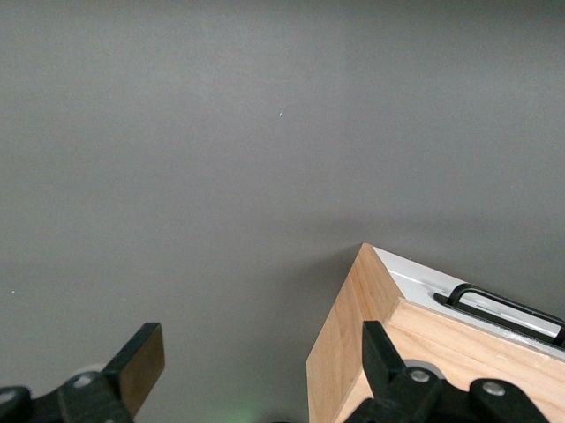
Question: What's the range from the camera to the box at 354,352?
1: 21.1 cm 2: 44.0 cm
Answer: 2

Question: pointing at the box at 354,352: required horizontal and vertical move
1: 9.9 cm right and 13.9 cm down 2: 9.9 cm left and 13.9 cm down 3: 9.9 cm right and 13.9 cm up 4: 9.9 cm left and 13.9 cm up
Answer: 1

